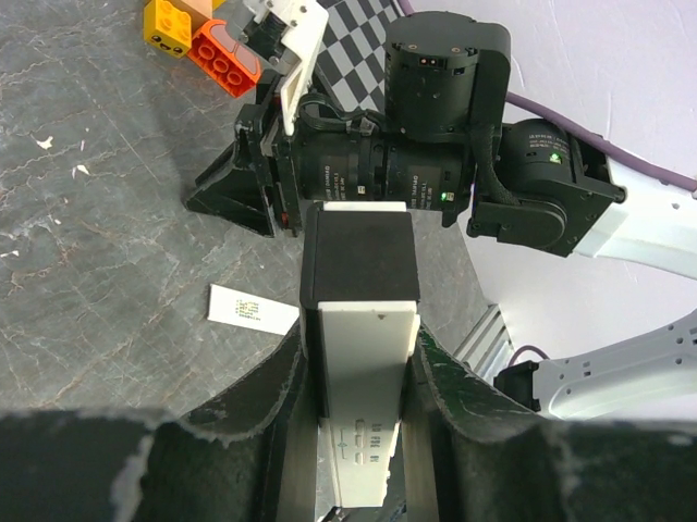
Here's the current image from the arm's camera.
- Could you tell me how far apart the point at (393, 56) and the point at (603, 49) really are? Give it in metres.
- Looks like 0.575m.
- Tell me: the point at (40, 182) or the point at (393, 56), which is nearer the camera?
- The point at (393, 56) is in front.
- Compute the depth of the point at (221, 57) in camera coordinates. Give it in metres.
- Estimated at 0.416m.
